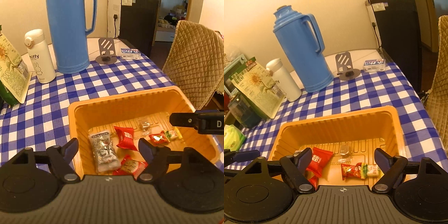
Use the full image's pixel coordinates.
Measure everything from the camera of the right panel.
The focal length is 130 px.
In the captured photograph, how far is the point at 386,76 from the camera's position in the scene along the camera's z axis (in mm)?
407

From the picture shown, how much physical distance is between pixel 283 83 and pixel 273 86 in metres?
0.127

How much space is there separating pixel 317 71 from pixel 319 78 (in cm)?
3.0

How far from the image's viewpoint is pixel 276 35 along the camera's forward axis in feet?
1.175

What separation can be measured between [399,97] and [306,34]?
35.3 centimetres

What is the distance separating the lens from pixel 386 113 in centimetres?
22.4

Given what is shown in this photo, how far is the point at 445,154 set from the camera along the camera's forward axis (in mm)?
178

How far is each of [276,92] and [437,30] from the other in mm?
2722

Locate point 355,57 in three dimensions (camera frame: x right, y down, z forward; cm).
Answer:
(9.4, -27.3, 60.1)

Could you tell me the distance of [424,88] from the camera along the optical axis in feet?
4.244

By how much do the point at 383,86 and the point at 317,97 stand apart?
23.1 centimetres

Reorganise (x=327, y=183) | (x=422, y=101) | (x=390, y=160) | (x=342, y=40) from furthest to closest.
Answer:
(x=342, y=40) > (x=422, y=101) > (x=327, y=183) > (x=390, y=160)

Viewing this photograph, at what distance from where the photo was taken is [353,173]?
21.3 cm

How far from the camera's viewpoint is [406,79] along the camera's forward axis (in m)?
0.373

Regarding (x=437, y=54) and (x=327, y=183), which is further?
(x=437, y=54)

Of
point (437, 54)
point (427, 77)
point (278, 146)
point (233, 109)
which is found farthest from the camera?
point (437, 54)

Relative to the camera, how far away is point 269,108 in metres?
0.486

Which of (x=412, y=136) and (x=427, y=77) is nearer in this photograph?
(x=412, y=136)

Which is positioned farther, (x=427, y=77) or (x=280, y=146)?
(x=427, y=77)

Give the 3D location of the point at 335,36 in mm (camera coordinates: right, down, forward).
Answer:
(-12, -641, 970)

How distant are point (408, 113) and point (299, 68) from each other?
0.386 m

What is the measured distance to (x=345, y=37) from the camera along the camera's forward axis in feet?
3.169

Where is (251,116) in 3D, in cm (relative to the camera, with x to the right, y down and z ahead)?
(-37.4, 1.5, 47.8)
